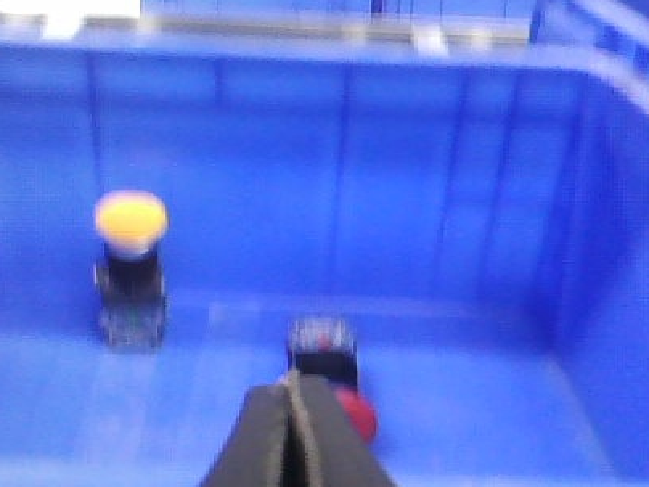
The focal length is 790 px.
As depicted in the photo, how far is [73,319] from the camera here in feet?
1.512

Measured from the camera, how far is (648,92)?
0.393m

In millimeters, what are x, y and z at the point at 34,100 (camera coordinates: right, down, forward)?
(-157, -77, 420)

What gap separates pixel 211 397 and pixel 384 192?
152 millimetres

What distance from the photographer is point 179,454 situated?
378 millimetres

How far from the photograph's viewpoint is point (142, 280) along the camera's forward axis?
42.7cm

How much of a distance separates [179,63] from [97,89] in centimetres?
4.7

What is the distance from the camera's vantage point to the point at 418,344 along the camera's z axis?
1.530 feet

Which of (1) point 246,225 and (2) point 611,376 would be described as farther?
(1) point 246,225

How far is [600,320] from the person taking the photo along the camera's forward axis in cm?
41.1

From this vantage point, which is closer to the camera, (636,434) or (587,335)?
(636,434)

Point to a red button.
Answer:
[355, 412]

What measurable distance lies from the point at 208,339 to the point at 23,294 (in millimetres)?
121

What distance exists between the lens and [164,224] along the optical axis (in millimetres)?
420

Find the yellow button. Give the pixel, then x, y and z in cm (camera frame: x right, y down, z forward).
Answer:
(130, 224), at (-10.2, -1.0, 41.1)

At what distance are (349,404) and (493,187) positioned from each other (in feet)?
0.527

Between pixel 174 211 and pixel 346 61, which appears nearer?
pixel 346 61

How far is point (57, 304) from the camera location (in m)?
0.472

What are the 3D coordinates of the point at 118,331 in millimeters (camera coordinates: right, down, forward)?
(-116, 50, 438)
